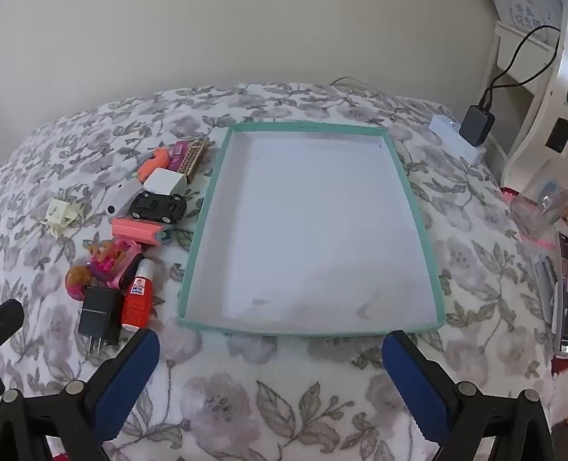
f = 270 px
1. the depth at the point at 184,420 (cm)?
17.3 cm or so.
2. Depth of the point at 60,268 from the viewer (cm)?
It's about 26.2 cm away.
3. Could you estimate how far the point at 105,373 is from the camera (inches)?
Approximately 2.5 in.
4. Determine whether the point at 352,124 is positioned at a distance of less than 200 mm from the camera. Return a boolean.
False
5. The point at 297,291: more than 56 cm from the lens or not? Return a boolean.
False
